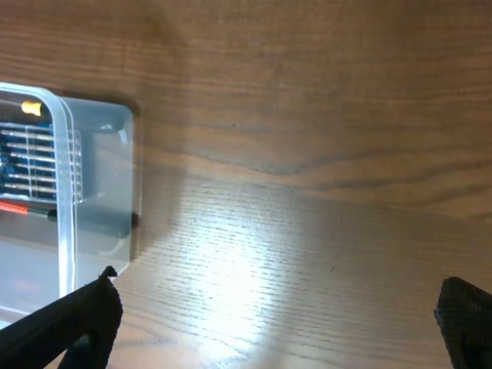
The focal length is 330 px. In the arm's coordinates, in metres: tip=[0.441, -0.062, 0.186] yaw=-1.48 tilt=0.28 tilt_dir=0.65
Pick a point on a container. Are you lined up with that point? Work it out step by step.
Container: pixel (27, 257)
Going straight down, the gripper lands at: (312, 181)
Offset right in the picture ~ -0.308 m
Offset up in the picture ~ -0.095 m
Picture right, in the arm's axes = (cos(yaw), sin(yaw)) = (cos(-1.48), sin(-1.48)) = (0.091, -0.996)
Picture up, in the arm's axes = (-sin(yaw), cos(yaw)) = (0.996, 0.091)
Move = offset right * picture right + offset up * picture up = -0.308 * (0.091, -0.996) + (-0.095) * (0.996, 0.091) = (-0.123, 0.298) m
Goal = tip + move = (0.441, -0.062) + (-0.123, 0.298) = (0.318, 0.236) m
Length of the move = sqrt((-0.123)**2 + 0.298**2) = 0.322 m
Lined up (within 0.02 m)? 0.322 >= 0.02, so no
